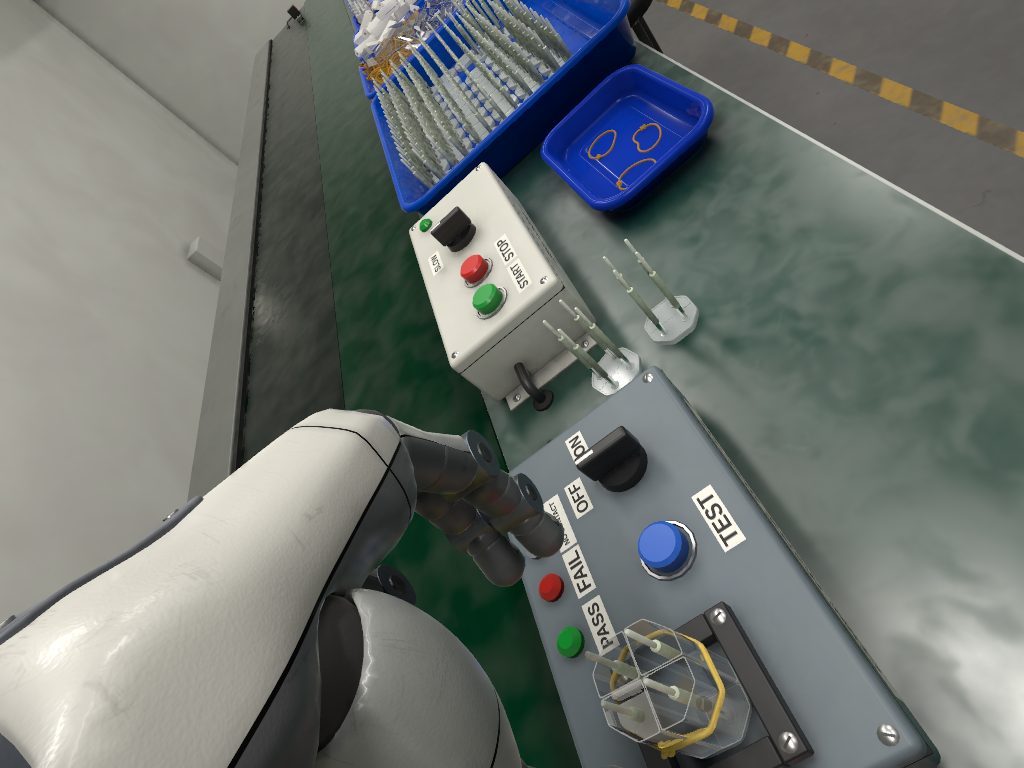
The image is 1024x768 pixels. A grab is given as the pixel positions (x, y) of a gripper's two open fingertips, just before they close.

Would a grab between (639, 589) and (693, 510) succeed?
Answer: Yes

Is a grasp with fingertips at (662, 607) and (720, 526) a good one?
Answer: No

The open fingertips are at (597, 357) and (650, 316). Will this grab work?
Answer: No

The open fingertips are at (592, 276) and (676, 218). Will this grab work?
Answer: No

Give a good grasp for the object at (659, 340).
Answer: [[617, 306], [670, 264]]

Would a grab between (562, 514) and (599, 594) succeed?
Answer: No

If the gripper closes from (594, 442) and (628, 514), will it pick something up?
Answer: Yes

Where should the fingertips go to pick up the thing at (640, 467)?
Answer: [[603, 509], [643, 419]]

